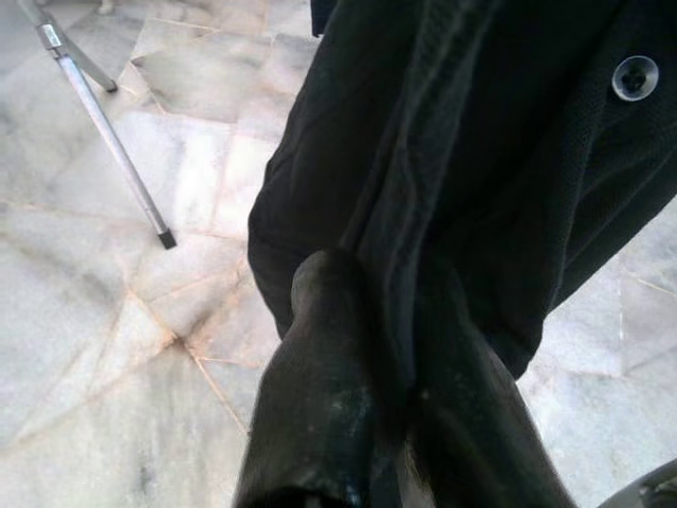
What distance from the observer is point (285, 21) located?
1.10 m

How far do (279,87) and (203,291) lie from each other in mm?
526

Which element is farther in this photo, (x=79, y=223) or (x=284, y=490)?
(x=79, y=223)

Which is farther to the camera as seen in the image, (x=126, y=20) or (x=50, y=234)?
(x=126, y=20)

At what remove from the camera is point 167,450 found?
26.25 inches

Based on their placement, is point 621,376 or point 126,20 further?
point 126,20

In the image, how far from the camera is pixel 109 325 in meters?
0.73

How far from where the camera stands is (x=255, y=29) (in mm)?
1085

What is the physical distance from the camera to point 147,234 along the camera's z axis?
81.2 centimetres

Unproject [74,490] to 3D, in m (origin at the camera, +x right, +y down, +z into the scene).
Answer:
(-0.398, 0.345, 0.632)

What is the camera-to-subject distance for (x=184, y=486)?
64.8 centimetres

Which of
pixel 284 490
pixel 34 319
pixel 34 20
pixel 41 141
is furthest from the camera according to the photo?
pixel 41 141

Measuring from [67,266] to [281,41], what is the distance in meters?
0.73

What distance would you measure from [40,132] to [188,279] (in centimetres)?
49.2

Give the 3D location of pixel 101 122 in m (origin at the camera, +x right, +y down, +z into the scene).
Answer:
(-0.384, -0.220, 0.675)

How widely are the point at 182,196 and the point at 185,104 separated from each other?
0.25m

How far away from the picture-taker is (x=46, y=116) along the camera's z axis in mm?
918

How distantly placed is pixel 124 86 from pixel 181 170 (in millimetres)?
292

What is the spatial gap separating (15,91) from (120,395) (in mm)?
751

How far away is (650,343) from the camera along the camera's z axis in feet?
2.55

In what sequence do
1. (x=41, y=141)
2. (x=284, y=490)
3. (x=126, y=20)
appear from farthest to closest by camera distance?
(x=126, y=20), (x=41, y=141), (x=284, y=490)

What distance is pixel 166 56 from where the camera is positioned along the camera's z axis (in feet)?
3.36

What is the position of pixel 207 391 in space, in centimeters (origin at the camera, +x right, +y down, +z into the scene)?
(-21.9, 21.7, 70.0)
